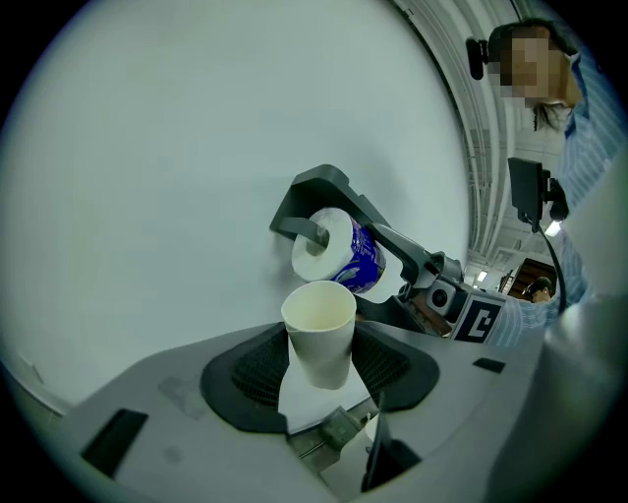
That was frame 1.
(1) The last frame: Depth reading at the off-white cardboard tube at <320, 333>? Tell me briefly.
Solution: 69 millimeters.
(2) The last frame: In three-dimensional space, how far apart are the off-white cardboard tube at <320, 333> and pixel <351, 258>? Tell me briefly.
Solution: Roughly 100 millimeters.
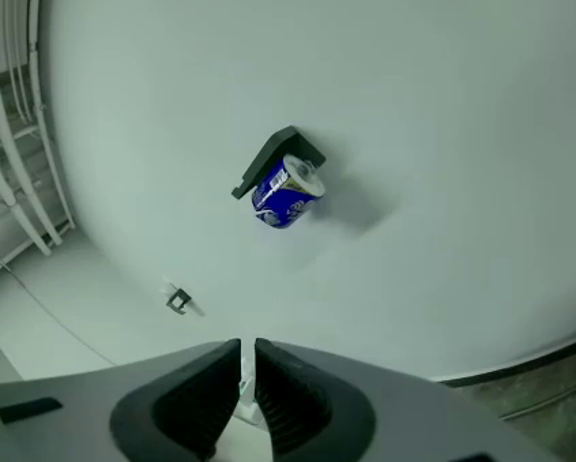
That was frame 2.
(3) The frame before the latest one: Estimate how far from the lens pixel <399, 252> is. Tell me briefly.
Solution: Close to 168 millimeters.
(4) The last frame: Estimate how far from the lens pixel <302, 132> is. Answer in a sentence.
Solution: I'd estimate 392 millimeters.
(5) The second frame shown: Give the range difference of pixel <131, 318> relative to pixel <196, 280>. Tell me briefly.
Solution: About 708 millimeters.
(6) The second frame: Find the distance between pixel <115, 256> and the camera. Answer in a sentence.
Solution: It's roughly 1503 millimeters from the lens.
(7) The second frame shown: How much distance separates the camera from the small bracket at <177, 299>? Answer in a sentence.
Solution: It's about 1175 millimeters away.
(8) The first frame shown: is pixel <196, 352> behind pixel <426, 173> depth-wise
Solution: nope
